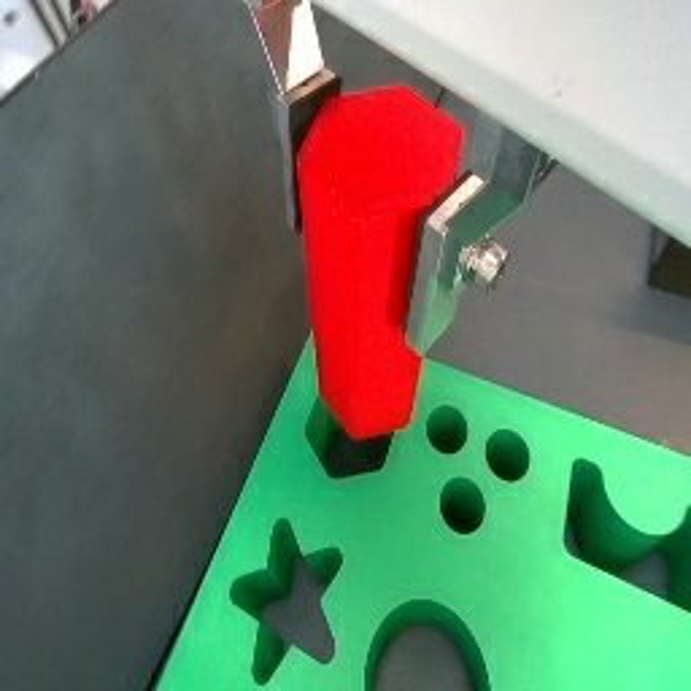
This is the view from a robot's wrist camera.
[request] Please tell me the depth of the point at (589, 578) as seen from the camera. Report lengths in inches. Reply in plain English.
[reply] In this image, the depth of the point at (589, 578) is roughly 7.3in.
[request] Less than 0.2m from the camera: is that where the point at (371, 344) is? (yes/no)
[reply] yes
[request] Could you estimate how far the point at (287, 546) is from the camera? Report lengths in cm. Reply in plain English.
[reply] From the viewpoint of this photo, the point at (287, 546) is 23.9cm away.
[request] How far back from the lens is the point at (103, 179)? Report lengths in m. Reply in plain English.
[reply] In this image, the depth of the point at (103, 179) is roughly 0.246m.
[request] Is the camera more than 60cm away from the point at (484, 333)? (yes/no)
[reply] no
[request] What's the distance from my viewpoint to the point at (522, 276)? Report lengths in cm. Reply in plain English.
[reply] The point at (522, 276) has a depth from the camera of 32.5cm.
